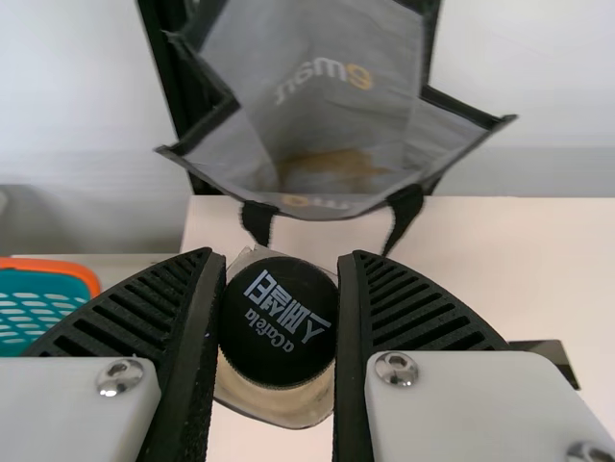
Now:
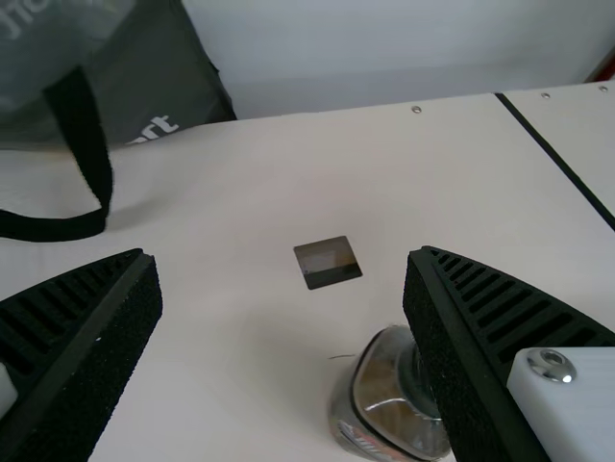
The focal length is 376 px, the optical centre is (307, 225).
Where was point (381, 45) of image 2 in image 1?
[585, 125]
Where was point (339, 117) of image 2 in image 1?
[548, 207]
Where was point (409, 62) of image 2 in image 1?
[610, 142]
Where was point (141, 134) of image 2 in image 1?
hidden
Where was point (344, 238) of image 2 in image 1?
[558, 342]
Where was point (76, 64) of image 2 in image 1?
[416, 184]
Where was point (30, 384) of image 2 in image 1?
on the gripper
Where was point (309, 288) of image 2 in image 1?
hidden
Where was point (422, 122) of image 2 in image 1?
out of view
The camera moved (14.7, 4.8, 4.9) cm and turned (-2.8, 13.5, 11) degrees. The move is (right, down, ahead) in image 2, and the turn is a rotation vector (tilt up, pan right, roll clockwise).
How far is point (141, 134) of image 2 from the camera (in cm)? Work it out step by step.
Match in image 1: hidden, so can't triangulate
Depth by eye ~ 41.0 cm
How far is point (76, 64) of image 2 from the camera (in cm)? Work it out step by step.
Match in image 1: (416, 184)
Lens distortion: small
Without the rotation = (416, 184) rotated by (2.8, -13.5, -11) degrees = (314, 156)
Shift in x = 314 - 76 = 238 px
Pixels from centre = 314 - 307 = 7 px
Depth = (focal length * move right - pixels from centre * move ahead) / shift = (376 * 14.7 - 7 * 4.9) / 238 = (5527.2 - 34.3) / 238 = 5492.9 / 238 = 23.1 cm
